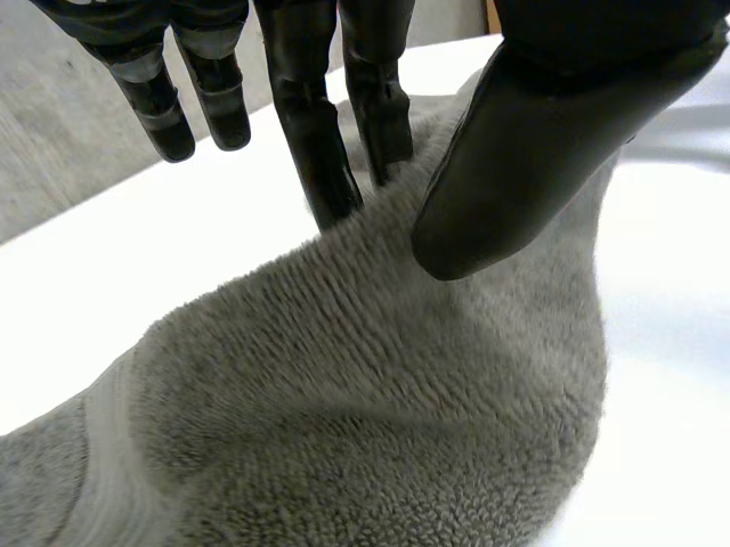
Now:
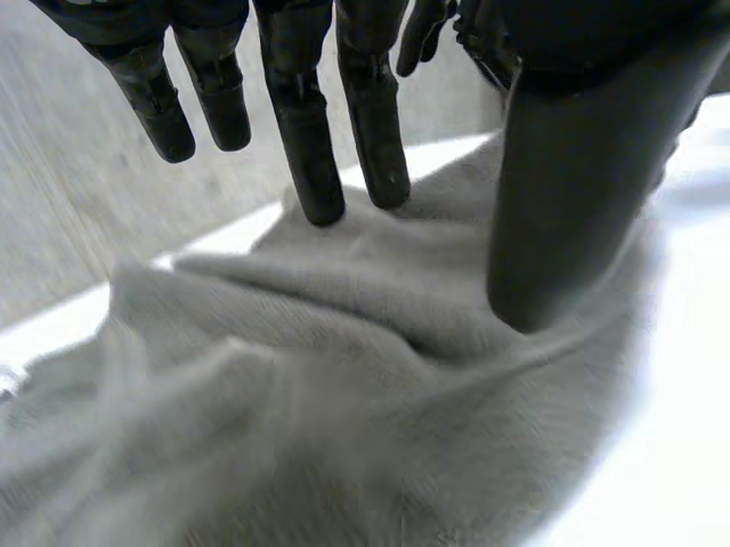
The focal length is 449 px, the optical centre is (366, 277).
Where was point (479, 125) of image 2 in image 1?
[456, 27]
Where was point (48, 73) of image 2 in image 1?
out of view
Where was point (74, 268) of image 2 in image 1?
[32, 194]
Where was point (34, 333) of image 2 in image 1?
[1, 266]
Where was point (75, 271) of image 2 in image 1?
[33, 197]
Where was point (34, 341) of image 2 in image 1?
[3, 275]
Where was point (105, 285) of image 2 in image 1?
[69, 212]
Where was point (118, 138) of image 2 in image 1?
[60, 41]
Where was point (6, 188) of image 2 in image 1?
out of view
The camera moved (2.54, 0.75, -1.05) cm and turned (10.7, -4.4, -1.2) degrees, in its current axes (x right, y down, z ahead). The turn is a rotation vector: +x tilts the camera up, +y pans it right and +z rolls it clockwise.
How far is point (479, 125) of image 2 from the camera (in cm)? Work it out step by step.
Same point in image 1: (456, 27)
Lens distortion: small
Corrected for the turn = (456, 27) rotated by (-10.7, 4.4, 1.2) degrees = (488, 126)
Parallax in x = 488 - 479 = 9 px, too small to triangulate
Depth ≈ 131.2 cm
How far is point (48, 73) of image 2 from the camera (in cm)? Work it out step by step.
Same point in image 1: out of view, so can't triangulate
Depth ≈ 57.4 cm
